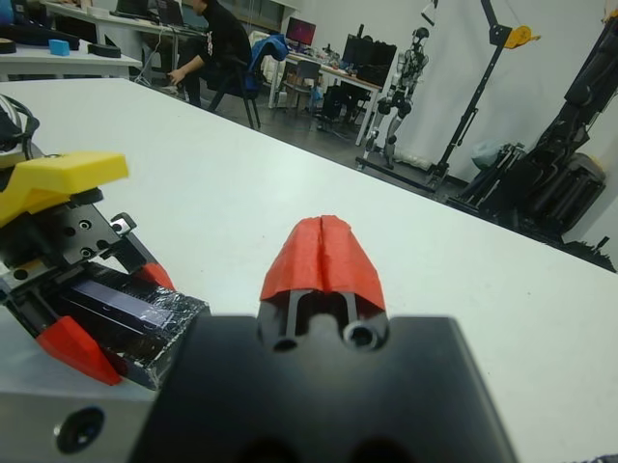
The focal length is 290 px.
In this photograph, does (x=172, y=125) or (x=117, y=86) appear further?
(x=117, y=86)

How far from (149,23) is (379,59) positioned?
6.754ft

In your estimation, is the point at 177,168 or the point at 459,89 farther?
the point at 459,89

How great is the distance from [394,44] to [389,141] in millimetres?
1026

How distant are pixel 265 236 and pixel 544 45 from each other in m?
3.081

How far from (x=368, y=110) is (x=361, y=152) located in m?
0.474

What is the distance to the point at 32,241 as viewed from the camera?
15.2 centimetres

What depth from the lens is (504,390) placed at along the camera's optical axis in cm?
25.6

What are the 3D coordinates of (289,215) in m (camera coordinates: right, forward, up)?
(-0.041, 0.401, 0.047)

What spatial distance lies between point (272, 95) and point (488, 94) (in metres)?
2.158

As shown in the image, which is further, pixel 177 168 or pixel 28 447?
pixel 177 168

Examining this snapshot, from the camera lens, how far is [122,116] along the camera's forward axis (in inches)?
20.46

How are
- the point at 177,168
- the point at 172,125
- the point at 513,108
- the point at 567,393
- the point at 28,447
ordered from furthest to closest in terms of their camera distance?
the point at 513,108
the point at 172,125
the point at 177,168
the point at 567,393
the point at 28,447

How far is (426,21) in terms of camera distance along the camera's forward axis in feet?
8.257

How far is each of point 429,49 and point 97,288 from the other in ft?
10.565

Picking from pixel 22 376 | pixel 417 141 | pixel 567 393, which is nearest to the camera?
pixel 22 376

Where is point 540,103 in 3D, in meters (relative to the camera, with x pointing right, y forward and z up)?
(1.865, 2.388, 1.228)

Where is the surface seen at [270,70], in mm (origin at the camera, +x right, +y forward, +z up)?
(-526, 3186, 1983)

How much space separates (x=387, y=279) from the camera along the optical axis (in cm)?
34.1

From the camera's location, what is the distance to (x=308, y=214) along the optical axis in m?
0.414

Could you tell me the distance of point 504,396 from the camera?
250mm

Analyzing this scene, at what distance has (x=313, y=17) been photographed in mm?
3180

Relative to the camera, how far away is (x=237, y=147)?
0.545 meters
